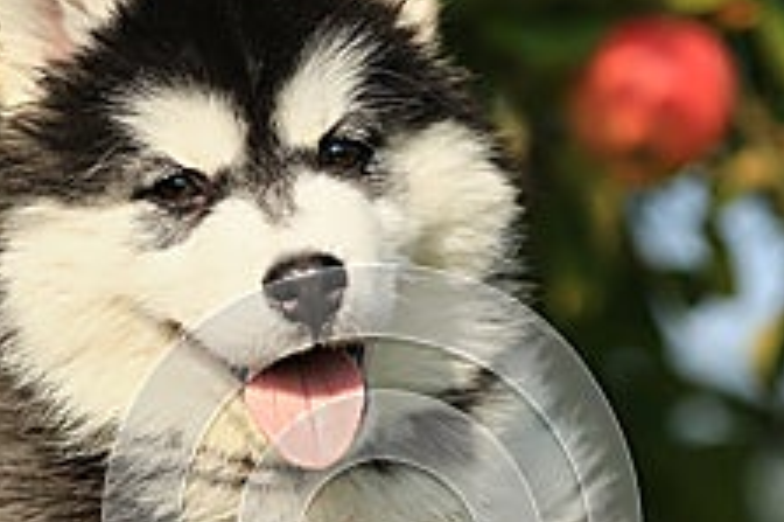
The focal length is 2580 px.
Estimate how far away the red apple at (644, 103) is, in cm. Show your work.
Opposite edges: (571, 95), (738, 95)
True size ≈ 22.5 cm
Apparent size = 738 − 571 = 167 px
Depth = focal length × true size / apparent size = 2580 × 22.5 / 167 = 347.6 cm
